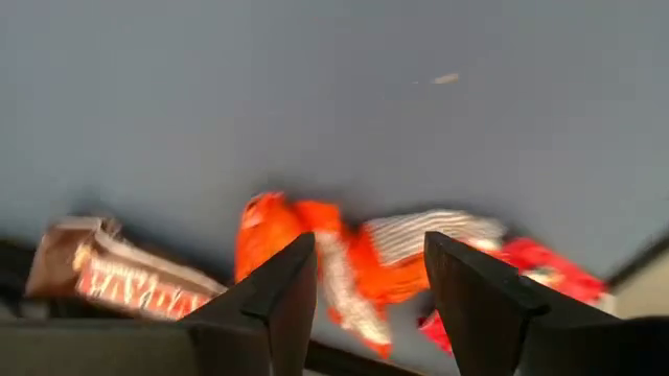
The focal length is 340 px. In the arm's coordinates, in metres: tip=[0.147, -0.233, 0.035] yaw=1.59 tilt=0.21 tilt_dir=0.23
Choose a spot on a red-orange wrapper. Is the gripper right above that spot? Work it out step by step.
Red-orange wrapper: at (345, 256)
Going straight down, the gripper lands at: (356, 185)
Offset right in the picture ≈ -0.005 m
Offset up in the picture ≈ -0.025 m
Picture right, in the arm's axes = (cos(yaw), sin(yaw)) = (cos(1.59), sin(1.59)) = (-0.019, 1.000)
Picture up, in the arm's axes = (-sin(yaw), cos(yaw)) = (-1.000, -0.019)
Move = offset right · picture right + offset up · picture up = -0.005 · (-0.019, 1.000) + (-0.025) · (-1.000, -0.019) = (0.025, -0.005) m
Goal = tip + move = (0.147, -0.233) + (0.025, -0.005) = (0.172, -0.238) m
Distance to move = √(0.025² + (-0.005)²) = 0.025 m
Lined up (within 0.02 m)? 0.025 ≥ 0.02, so no
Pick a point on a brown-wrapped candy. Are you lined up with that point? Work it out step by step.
Brown-wrapped candy: at (116, 276)
Going straight down, the gripper lands at: (356, 185)
Offset right in the picture ≈ -0.105 m
Offset up in the picture ≈ -0.034 m
Picture right, in the arm's axes = (cos(yaw), sin(yaw)) = (cos(1.59), sin(1.59)) = (-0.019, 1.000)
Picture up, in the arm's axes = (-sin(yaw), cos(yaw)) = (-1.000, -0.019)
Move = offset right · picture right + offset up · picture up = -0.105 · (-0.019, 1.000) + (-0.034) · (-1.000, -0.019) = (0.036, -0.104) m
Goal = tip + move = (0.147, -0.233) + (0.036, -0.104) = (0.183, -0.337) m
Distance to move = √(0.036² + (-0.104)²) = 0.110 m
Lined up (within 0.02 m)? 0.110 ≥ 0.02, so no
